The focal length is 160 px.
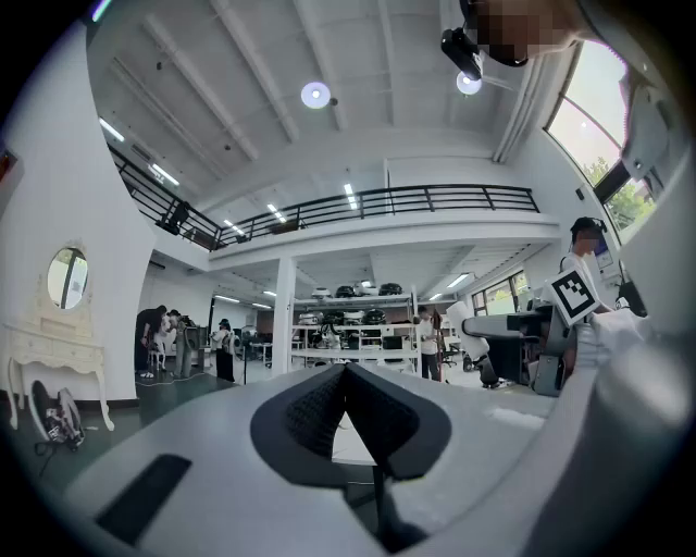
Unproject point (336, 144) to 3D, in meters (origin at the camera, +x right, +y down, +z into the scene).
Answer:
(-0.300, -3.723, 3.765)

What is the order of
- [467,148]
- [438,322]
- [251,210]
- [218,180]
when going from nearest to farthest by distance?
[438,322] → [467,148] → [218,180] → [251,210]

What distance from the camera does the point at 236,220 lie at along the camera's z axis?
22.247ft

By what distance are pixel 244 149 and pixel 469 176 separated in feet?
21.160

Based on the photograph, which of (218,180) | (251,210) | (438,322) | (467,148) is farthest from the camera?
(251,210)

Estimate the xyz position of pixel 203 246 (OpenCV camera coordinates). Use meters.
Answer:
(-3.759, -0.861, 3.454)

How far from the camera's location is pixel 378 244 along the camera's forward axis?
248.7cm

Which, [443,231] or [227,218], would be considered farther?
[227,218]

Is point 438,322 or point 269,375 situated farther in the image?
point 269,375

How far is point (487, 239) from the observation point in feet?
7.234

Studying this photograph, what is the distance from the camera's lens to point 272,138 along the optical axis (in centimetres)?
377.7

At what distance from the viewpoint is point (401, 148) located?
340.8cm

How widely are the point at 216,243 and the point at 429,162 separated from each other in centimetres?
599.0

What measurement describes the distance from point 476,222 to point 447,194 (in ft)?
2.937

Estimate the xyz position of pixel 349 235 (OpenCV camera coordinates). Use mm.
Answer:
(35, -717, 2633)

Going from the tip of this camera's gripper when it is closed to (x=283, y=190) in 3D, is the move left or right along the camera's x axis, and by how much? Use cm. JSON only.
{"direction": "left", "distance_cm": 248.2}

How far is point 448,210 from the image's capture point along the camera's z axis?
2513 millimetres

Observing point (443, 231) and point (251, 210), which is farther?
point (251, 210)

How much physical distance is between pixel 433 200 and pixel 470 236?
40.96 inches

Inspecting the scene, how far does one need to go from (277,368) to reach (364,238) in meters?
2.474

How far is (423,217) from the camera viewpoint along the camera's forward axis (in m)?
2.380

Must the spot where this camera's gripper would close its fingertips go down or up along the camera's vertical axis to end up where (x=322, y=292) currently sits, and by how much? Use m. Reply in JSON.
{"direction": "down", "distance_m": 0.155}

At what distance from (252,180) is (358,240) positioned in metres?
4.185

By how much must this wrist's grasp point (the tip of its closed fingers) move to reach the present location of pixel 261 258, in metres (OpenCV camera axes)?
(-1.670, -0.457, 2.842)

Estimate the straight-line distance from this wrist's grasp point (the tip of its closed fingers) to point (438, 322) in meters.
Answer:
2.557

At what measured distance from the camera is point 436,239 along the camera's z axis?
231.8 cm

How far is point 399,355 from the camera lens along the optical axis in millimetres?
2208
